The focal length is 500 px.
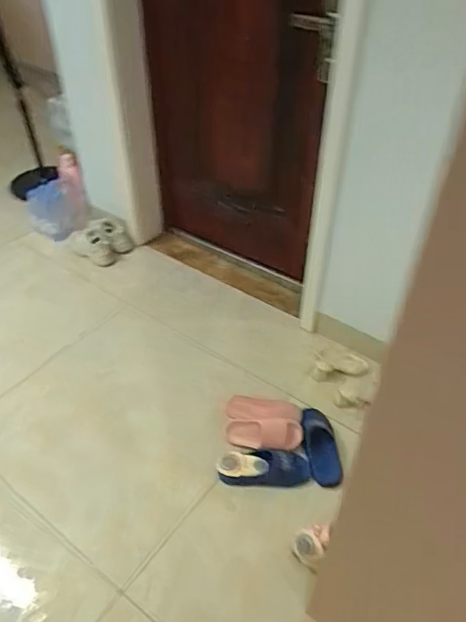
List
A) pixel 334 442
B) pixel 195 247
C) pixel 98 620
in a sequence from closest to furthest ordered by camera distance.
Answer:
pixel 98 620 < pixel 334 442 < pixel 195 247

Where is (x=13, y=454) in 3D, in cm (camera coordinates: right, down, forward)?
(-68.3, 44.7, 154.3)

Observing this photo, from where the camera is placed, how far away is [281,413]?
1.58 metres

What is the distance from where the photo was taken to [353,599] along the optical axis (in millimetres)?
1221

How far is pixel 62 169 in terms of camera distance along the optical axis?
2.63 meters

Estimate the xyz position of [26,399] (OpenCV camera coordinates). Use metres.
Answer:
(-0.725, 0.310, 1.738)

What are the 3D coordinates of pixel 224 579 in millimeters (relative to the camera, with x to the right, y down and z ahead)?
(-22, 700, 1292)

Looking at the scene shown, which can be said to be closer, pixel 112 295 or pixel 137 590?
pixel 137 590

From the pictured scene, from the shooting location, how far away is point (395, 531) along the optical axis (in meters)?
1.21

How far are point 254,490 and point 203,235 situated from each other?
131.8 centimetres

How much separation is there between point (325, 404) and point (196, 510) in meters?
0.54

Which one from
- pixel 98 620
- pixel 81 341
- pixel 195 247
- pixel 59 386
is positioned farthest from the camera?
pixel 195 247

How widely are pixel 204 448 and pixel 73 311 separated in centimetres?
99.9

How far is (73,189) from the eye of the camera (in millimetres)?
2613

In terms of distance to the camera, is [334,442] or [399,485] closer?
[399,485]

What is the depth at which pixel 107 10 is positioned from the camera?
2113 millimetres

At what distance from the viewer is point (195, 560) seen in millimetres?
1318

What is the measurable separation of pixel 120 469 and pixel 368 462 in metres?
0.73

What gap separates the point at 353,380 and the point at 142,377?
2.517 ft

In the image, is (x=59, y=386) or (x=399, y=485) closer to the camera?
(x=399, y=485)

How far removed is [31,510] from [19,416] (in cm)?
37.5

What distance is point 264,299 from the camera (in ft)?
6.87

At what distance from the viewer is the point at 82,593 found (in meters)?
1.25
